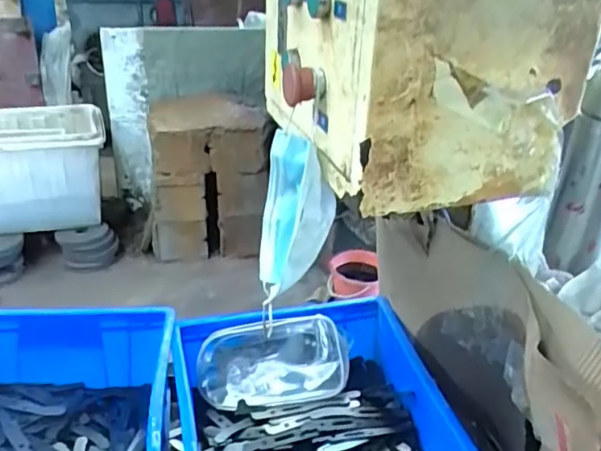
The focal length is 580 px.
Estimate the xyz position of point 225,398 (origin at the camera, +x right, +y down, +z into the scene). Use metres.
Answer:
(-0.097, 0.225, 0.761)

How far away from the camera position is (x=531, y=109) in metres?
0.482

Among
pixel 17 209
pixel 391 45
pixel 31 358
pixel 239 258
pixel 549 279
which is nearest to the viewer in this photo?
pixel 391 45

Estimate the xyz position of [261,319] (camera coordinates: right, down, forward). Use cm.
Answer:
(-5.3, 12.7, 78.8)

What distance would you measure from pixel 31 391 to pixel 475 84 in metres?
0.689

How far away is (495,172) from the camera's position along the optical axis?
50.2 cm

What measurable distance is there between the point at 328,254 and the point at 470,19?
64.85 inches

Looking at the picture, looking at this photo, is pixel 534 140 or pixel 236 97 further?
pixel 236 97

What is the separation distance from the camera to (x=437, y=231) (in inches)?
26.09

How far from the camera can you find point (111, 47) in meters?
2.293

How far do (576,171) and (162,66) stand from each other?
71.80 inches

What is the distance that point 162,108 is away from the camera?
2.395 m

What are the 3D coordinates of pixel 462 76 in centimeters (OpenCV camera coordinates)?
(12.4, -11.5, 44.8)

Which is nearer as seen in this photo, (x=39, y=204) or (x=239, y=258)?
(x=39, y=204)

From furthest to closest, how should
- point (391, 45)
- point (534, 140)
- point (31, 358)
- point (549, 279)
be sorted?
point (31, 358) → point (549, 279) → point (534, 140) → point (391, 45)

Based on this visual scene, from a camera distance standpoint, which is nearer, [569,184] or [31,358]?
[569,184]

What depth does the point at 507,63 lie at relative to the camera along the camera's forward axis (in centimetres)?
45.6

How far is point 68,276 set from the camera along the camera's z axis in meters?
2.160

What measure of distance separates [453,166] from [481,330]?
0.759ft

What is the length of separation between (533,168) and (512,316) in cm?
15.9

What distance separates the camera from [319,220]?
54.5 cm

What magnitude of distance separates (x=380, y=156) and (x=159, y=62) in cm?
184.7

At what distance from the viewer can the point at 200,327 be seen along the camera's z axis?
0.788 m
